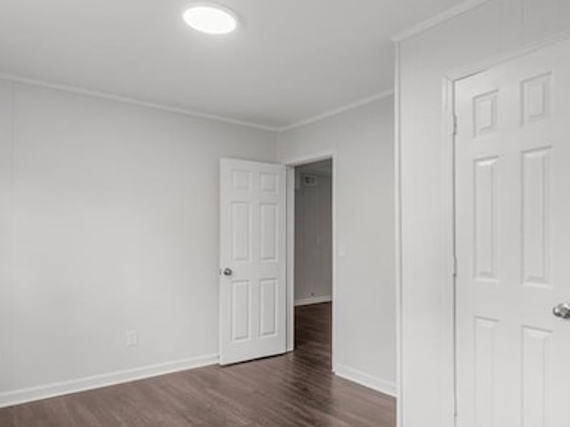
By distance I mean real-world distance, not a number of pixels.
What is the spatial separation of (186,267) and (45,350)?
1.38m

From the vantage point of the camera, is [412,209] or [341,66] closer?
[412,209]

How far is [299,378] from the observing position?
3871 mm

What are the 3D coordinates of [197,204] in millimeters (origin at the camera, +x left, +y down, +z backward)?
(887, -84, -4345)

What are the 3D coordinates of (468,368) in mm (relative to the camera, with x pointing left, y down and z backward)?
(-968, 820, -2194)

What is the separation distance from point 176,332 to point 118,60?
247 cm

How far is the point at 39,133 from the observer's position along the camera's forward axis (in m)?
3.52

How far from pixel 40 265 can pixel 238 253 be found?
5.88ft

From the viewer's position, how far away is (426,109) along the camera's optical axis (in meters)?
2.48

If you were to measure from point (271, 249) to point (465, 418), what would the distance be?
282 cm

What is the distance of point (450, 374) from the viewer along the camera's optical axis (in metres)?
2.26

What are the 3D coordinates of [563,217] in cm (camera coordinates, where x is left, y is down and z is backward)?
(-122, 2, -184)

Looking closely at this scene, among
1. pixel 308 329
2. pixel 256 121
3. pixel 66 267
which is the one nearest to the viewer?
pixel 66 267

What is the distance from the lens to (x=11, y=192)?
3368mm

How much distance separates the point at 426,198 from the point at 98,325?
9.60ft

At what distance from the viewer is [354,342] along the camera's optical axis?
3895mm

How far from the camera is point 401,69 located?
2647 mm

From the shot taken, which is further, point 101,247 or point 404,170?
point 101,247

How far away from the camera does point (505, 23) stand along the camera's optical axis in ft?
6.98

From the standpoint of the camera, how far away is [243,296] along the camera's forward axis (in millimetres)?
4462

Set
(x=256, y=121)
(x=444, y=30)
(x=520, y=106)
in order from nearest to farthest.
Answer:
(x=520, y=106), (x=444, y=30), (x=256, y=121)

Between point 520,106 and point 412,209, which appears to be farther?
point 412,209

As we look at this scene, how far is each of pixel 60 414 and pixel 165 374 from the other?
1030mm
